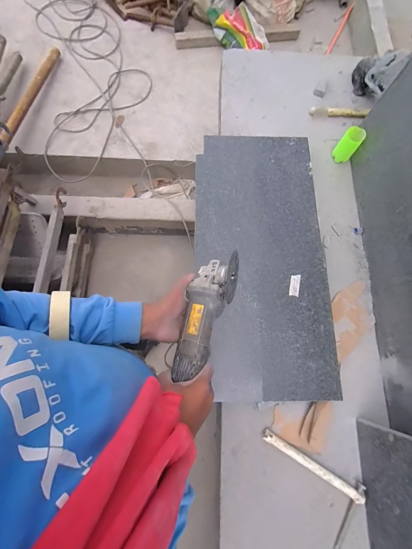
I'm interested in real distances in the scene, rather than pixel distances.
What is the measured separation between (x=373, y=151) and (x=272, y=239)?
0.392 metres

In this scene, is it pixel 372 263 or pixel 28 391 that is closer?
pixel 28 391

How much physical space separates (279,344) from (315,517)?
382 mm

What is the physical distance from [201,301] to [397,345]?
0.507 metres

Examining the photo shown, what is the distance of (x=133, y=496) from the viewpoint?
0.638ft

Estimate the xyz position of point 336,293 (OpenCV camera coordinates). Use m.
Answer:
(0.369, 0.055, 0.697)

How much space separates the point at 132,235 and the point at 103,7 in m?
1.756

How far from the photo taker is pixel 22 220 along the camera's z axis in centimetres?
106.0

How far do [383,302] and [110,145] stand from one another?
1.598 meters

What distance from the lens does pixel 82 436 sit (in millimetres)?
214

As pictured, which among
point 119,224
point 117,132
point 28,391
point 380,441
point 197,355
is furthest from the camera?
point 117,132

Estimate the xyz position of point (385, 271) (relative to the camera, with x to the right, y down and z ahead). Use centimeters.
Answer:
(46.1, -0.8, 63.5)

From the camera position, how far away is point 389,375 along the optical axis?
62.4 cm

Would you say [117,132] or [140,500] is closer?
[140,500]

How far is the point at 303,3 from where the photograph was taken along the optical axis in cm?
187.7

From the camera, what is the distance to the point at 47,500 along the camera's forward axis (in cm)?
16.5

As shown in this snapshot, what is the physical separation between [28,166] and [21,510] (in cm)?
189.6

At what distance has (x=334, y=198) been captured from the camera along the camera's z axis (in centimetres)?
79.2

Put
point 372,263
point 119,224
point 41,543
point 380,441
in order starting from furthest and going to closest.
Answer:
point 119,224 → point 372,263 → point 380,441 → point 41,543

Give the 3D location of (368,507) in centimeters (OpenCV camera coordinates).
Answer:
(36.6, 52.5, 55.7)

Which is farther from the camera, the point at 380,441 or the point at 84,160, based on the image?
the point at 84,160

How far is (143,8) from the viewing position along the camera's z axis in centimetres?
175.7

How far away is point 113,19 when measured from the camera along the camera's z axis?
5.843ft
